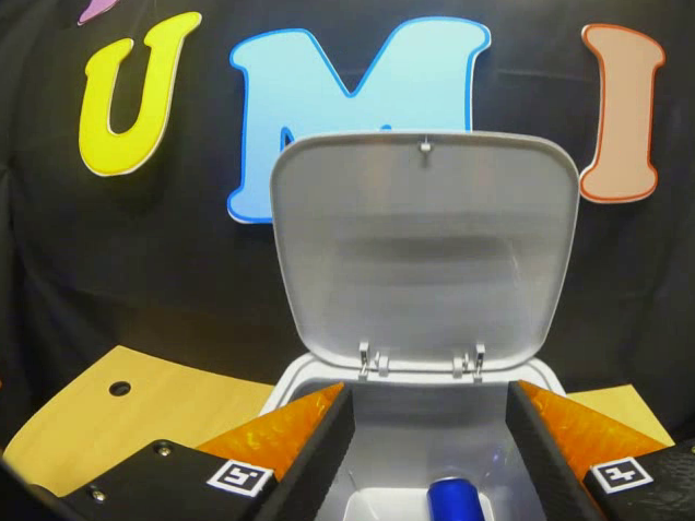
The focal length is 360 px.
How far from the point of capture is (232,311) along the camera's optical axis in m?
0.532

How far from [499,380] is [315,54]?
444mm

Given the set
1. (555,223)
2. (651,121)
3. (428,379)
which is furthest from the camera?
(651,121)

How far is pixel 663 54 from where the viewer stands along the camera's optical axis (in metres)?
0.248

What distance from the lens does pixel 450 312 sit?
8.70 inches

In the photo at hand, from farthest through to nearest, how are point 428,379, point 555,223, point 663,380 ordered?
point 663,380 > point 428,379 > point 555,223

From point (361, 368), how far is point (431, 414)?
0.078m

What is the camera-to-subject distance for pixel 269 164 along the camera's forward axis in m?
0.420

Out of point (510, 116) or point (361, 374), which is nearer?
point (361, 374)

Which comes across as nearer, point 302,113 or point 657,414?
point 302,113

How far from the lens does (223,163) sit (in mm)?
442

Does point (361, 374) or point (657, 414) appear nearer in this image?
point (361, 374)

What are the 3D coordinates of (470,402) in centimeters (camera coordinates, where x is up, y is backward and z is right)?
(-13.2, -24.6, 9.2)

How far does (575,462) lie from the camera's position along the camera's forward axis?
0.069m

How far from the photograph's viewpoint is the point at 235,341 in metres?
0.559

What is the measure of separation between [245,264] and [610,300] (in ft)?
1.790

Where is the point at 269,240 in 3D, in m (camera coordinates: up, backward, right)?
(0.029, -0.467, -0.108)

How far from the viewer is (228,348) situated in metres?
0.572

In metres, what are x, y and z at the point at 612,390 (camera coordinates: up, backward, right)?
(-0.290, -0.461, 0.465)

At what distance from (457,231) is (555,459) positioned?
147mm

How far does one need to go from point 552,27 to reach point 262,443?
1.722ft

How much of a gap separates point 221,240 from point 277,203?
315 mm

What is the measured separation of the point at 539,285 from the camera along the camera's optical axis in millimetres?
197
